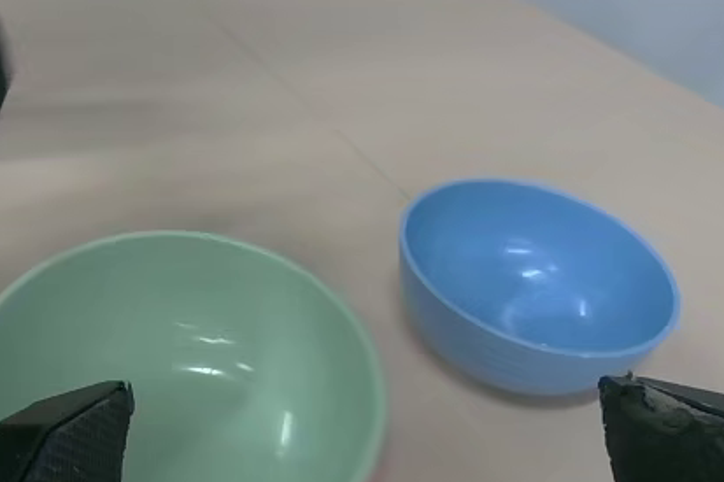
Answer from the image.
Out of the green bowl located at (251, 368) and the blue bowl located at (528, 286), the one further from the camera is the blue bowl.
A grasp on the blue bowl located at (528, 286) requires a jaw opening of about 11.9 centimetres.
